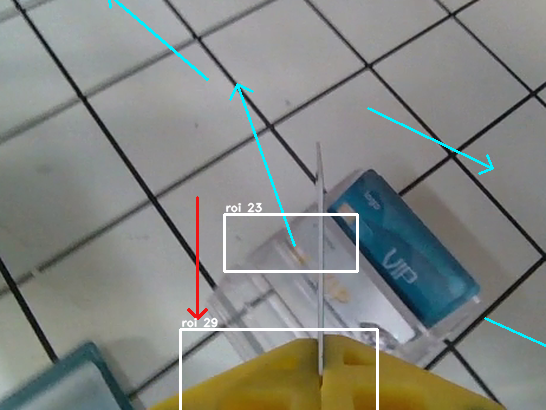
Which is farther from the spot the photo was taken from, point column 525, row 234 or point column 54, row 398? point column 525, row 234
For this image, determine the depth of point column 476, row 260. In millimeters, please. 319 mm
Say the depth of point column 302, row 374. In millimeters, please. 75 mm
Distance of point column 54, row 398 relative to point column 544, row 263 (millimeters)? 328 mm
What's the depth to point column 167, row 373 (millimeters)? 289 mm
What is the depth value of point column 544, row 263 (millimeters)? 319 mm
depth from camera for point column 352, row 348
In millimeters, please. 84 mm
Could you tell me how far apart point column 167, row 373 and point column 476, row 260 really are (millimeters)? 218 mm
